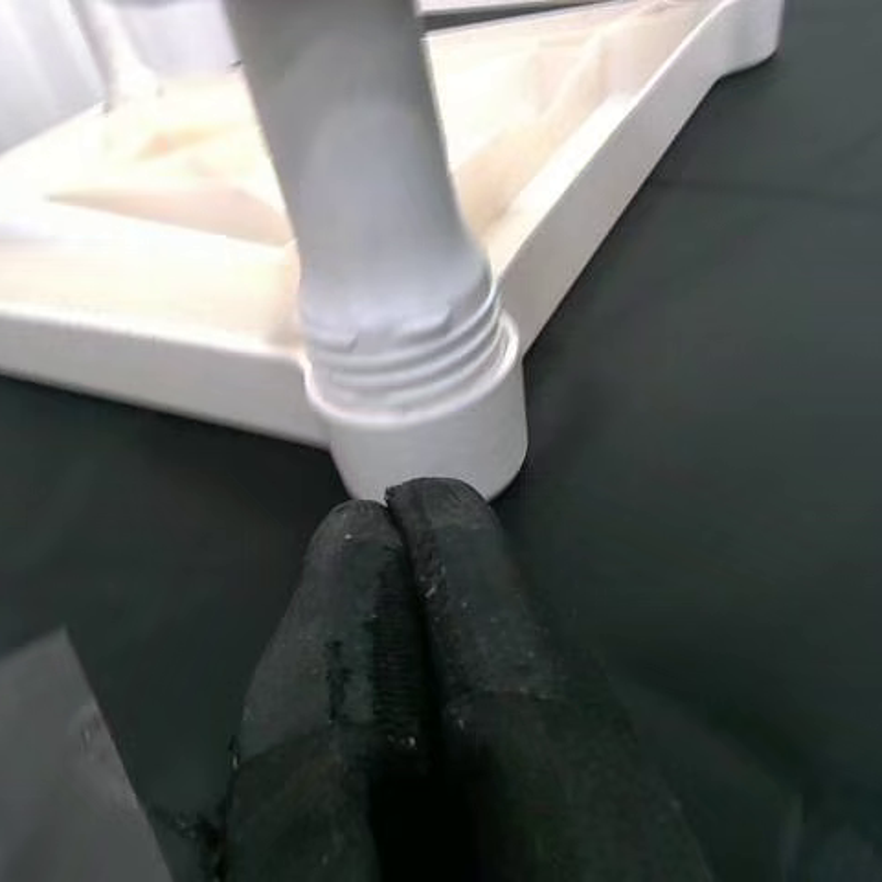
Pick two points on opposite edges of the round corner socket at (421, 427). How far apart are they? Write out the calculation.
Real size ≈ 4.2 cm
Edges: (333, 453), (523, 399)
Size in pixels = sqrt((523 - 333)^2 + (453 - 399)^2) = 198 px
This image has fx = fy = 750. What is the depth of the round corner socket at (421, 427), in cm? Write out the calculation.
Distance from the camera = focal length * real size / size in pixels = 750 * 4.2 / 198 = 15.9 cm
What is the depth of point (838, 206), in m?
0.225
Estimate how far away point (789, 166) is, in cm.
25.0
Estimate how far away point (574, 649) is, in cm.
6.5
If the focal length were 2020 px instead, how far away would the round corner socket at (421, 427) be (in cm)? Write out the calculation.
Distance from the camera = focal length * real size / size in pixels = 2020 * 4.2 / 198 = 42.8 cm
